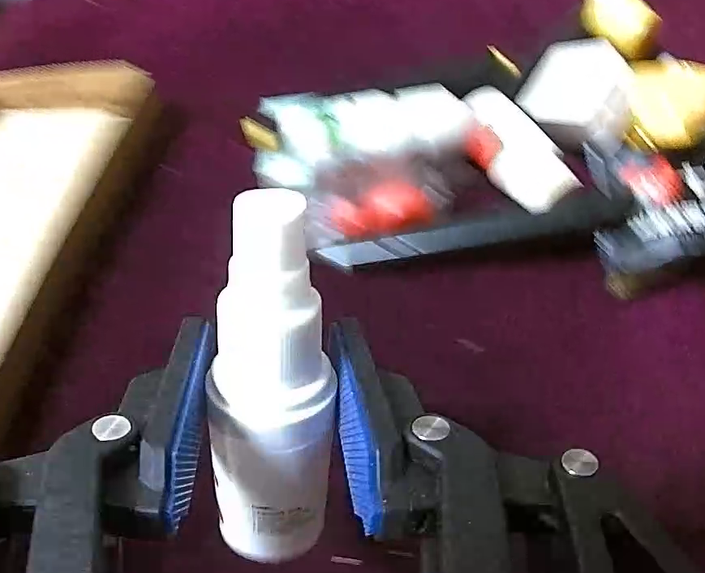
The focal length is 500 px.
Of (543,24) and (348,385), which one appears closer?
(348,385)

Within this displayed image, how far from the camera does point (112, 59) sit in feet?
1.097

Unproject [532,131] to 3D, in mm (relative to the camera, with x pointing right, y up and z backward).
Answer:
(86, 68, -214)

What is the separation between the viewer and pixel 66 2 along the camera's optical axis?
15.99 inches

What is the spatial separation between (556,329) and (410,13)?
0.229 metres

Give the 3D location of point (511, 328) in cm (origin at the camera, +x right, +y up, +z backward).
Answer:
(6.6, -1.9, -20.1)

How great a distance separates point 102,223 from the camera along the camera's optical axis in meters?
0.256

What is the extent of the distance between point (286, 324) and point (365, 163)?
0.133m

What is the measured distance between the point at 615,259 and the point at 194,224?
0.202 m

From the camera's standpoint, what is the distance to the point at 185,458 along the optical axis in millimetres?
81

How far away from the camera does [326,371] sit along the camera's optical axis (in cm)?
10.6

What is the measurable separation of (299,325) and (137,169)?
0.739 feet

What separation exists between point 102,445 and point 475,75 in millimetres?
242

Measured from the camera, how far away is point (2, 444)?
203mm

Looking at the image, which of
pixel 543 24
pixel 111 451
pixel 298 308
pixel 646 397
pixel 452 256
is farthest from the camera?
pixel 543 24

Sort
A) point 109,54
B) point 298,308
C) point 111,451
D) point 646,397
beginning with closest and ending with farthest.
point 111,451
point 298,308
point 646,397
point 109,54

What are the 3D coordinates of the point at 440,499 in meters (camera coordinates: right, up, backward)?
(0.014, -0.033, -0.072)

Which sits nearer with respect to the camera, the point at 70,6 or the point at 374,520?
the point at 374,520

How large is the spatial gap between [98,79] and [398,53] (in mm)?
196

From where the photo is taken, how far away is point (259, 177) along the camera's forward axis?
25.5 cm

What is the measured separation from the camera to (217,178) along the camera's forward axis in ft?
0.851

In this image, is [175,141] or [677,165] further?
[175,141]

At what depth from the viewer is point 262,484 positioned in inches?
4.11
